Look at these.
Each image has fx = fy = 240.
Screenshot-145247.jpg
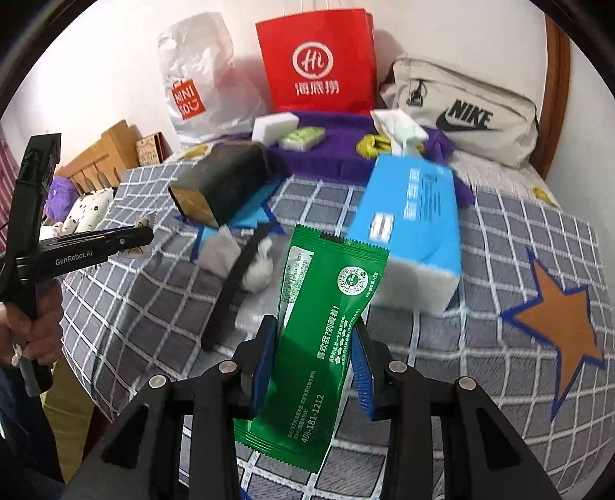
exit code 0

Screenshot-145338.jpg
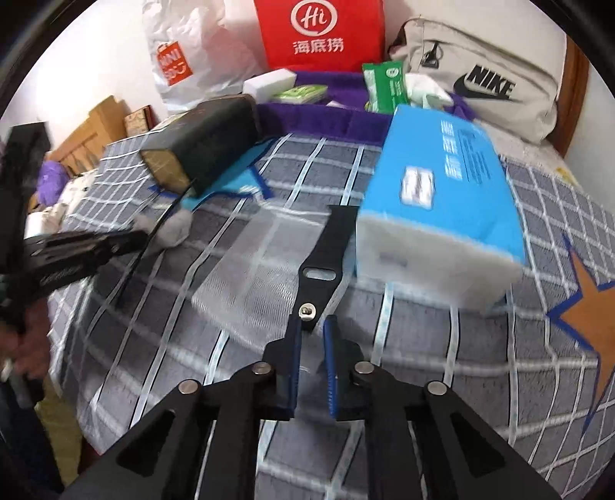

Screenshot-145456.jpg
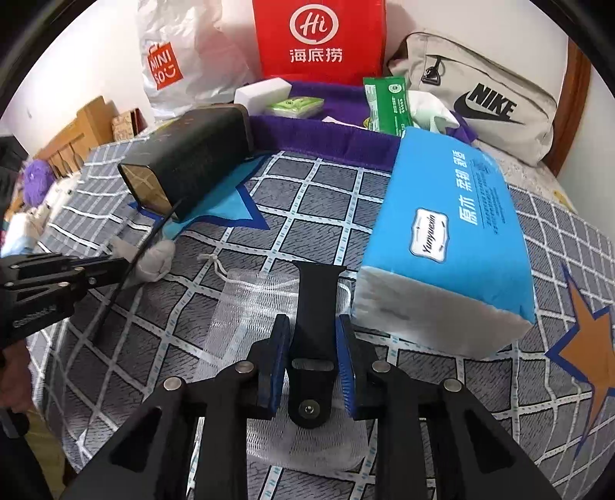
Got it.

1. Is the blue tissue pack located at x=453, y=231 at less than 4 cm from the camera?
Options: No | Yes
No
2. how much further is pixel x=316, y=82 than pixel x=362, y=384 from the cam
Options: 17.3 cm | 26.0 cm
26.0 cm
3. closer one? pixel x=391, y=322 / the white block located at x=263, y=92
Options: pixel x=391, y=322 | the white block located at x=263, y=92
pixel x=391, y=322
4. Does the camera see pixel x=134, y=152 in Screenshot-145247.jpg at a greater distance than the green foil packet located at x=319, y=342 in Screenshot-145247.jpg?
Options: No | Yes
Yes
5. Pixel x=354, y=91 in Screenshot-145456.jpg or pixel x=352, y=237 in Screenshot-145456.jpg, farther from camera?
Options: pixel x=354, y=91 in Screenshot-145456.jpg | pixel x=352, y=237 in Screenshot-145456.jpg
pixel x=354, y=91 in Screenshot-145456.jpg
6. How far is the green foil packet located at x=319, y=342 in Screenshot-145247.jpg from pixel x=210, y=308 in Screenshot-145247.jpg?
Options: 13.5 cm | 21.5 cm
13.5 cm
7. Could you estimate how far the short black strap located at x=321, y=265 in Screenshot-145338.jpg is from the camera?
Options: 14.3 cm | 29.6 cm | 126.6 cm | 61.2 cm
14.3 cm
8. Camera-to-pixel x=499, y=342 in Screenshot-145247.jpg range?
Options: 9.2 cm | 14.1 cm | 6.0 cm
14.1 cm
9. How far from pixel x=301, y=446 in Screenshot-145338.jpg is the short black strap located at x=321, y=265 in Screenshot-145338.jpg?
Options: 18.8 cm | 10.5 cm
10.5 cm
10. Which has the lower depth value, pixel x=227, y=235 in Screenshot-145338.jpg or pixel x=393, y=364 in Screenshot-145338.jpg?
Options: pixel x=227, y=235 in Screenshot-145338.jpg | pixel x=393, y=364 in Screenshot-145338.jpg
pixel x=393, y=364 in Screenshot-145338.jpg
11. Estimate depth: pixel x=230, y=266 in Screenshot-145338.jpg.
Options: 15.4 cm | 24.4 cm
15.4 cm
